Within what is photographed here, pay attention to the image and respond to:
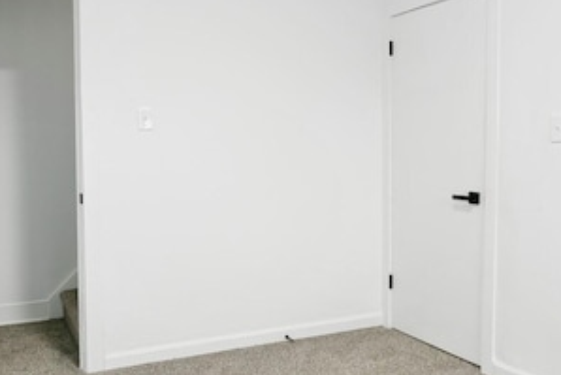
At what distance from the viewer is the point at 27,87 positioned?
3.61 meters

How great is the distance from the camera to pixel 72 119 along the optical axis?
3761 millimetres

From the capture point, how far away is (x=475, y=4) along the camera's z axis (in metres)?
2.85

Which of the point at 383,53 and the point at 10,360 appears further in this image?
the point at 383,53

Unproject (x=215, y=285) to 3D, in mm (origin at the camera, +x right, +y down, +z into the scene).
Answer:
(-364, 540, 3100)

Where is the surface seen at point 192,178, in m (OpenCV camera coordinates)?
(-0.48, -0.05, 3.01)

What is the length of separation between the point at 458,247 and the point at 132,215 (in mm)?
1724

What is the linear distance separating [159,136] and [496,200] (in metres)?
1.71

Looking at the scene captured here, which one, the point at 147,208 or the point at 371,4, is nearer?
the point at 147,208

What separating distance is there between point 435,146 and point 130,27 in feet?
5.73

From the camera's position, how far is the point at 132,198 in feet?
9.37

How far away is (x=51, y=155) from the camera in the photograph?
373 cm

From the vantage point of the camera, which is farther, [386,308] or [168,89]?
[386,308]

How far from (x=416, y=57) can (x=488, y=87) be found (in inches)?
22.5

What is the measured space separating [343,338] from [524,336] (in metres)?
1.04

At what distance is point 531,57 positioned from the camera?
258 centimetres

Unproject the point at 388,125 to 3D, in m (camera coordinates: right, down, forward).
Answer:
(0.66, -0.38, 3.49)

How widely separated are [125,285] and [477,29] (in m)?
2.20

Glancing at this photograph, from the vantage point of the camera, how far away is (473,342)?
9.75 feet

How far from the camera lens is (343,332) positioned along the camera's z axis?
3.46 meters

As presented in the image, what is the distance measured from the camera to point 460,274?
10.0 ft
